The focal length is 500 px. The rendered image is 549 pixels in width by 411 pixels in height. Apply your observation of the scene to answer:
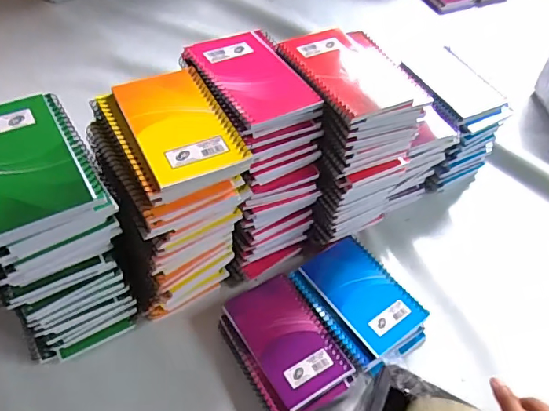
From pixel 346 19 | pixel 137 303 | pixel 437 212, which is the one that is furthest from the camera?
pixel 346 19

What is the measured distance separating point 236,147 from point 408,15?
2.527 feet

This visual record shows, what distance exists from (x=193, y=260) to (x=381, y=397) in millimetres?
217

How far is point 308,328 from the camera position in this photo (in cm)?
53.0

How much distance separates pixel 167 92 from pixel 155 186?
11.1 cm

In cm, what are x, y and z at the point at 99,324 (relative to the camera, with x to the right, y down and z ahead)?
(-18.3, 12.5, 51.7)

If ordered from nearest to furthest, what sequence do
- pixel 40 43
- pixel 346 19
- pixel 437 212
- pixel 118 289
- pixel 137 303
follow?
pixel 118 289, pixel 137 303, pixel 437 212, pixel 40 43, pixel 346 19

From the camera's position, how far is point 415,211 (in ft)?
2.26

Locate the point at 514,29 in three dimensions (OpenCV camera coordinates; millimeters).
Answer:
(504, -371, 1058)

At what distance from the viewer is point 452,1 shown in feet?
3.47

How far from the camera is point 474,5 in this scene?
106.1 cm

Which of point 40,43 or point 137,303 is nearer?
point 137,303

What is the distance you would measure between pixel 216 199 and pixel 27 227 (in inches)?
6.06

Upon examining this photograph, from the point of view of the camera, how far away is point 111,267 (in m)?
0.45

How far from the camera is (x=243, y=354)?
1.689ft

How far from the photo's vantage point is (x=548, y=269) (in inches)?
27.33

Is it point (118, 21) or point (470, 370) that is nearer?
point (470, 370)

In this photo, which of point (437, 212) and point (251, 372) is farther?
point (437, 212)

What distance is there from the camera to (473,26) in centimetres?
103.3

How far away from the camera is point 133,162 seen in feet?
1.33

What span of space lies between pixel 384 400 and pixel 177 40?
687mm

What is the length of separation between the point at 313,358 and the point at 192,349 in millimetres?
131

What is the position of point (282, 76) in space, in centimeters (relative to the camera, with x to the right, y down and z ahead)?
(0.8, -12.6, 48.6)
